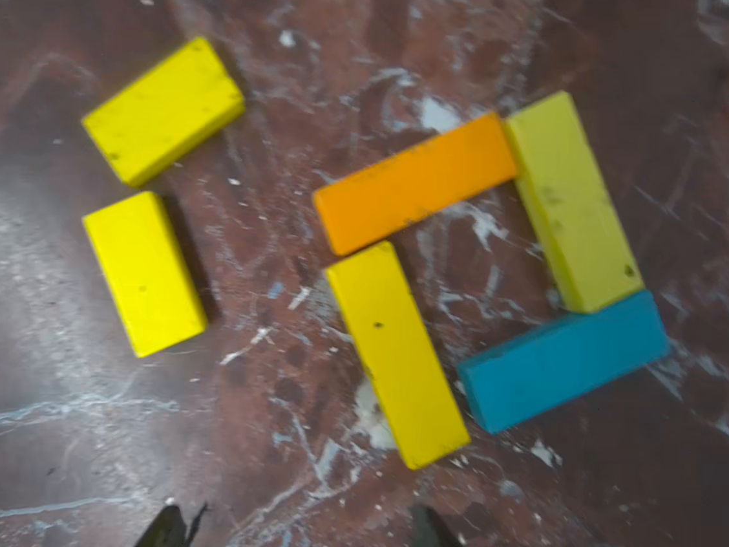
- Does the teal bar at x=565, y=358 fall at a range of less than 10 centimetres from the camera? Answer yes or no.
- no
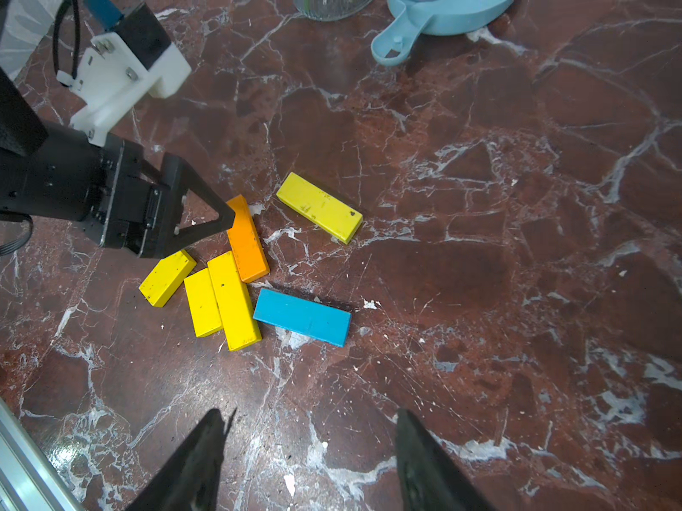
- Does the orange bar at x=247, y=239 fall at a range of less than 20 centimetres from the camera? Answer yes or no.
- no
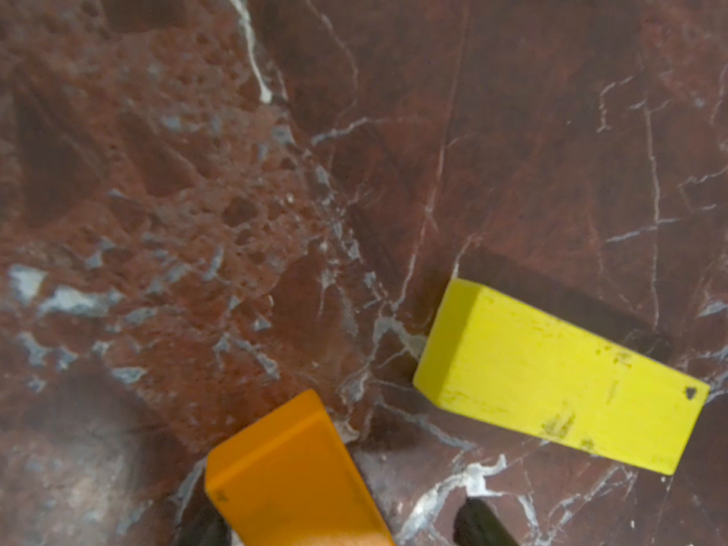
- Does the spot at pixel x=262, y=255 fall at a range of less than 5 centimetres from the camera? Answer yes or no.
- no
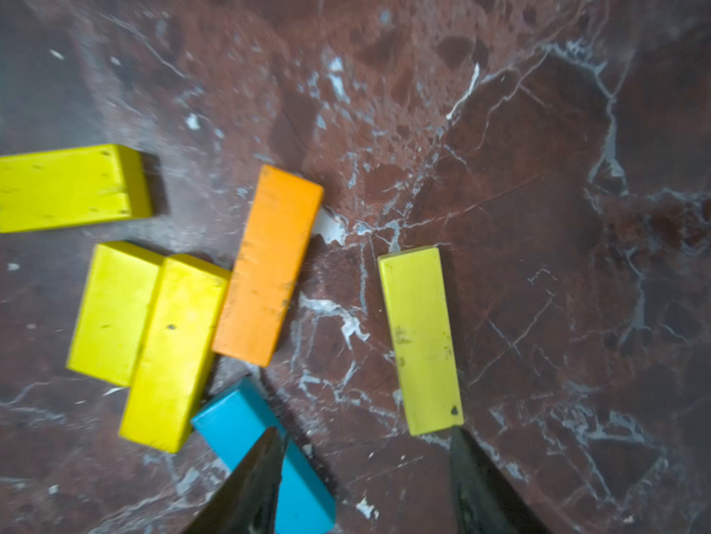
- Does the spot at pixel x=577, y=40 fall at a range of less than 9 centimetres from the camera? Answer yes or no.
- no
